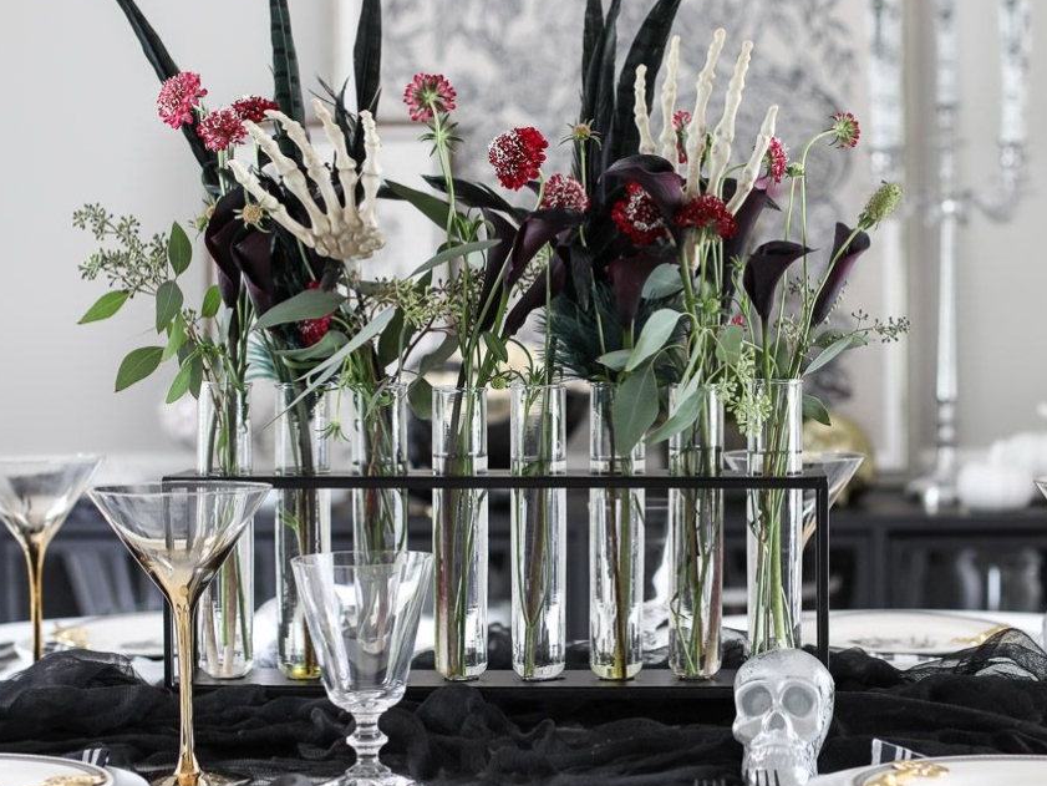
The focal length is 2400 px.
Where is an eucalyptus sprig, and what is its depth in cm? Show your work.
Location: (167, 295)
Endpoints: (95, 204), (202, 383)
Size in pixels = √((202 - 95)² + (383 - 204)²) = 209 px
Actual size ≈ 14.6 cm
Depth = focal length × actual size / size in pixels = 2400 × 14.6 / 209 = 167.7 cm
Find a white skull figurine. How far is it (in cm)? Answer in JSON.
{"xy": [783, 714], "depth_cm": 148.1}
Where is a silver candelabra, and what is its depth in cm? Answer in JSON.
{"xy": [964, 198], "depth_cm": 312.0}
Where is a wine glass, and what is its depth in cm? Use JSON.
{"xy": [183, 572], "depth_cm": 150.4}
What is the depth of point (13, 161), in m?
3.347
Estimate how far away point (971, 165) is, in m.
3.298
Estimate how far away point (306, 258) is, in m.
1.676
